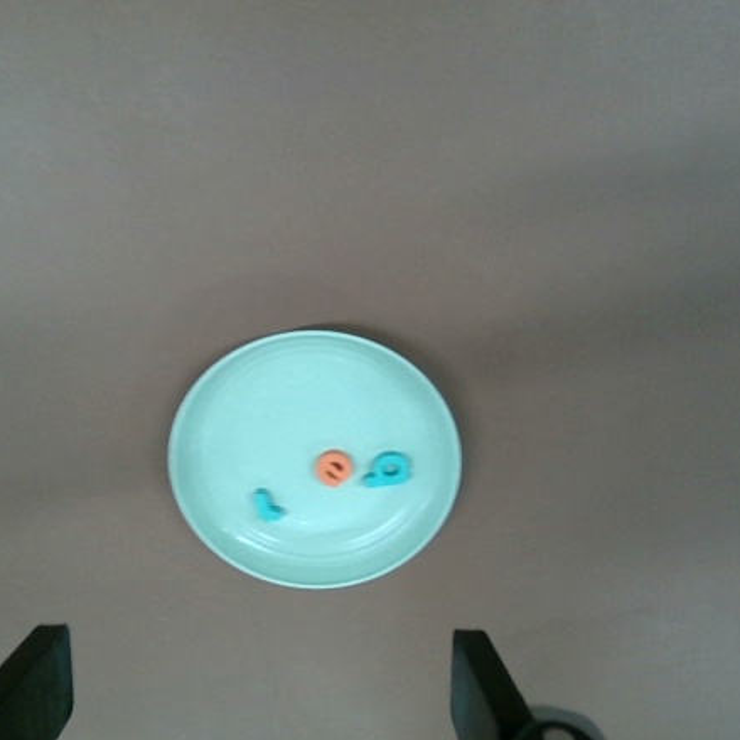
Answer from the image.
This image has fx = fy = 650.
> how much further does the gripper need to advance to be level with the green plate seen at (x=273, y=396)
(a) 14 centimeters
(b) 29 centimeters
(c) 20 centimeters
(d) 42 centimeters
b
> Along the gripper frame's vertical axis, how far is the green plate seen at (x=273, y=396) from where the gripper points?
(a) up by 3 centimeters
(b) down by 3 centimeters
a
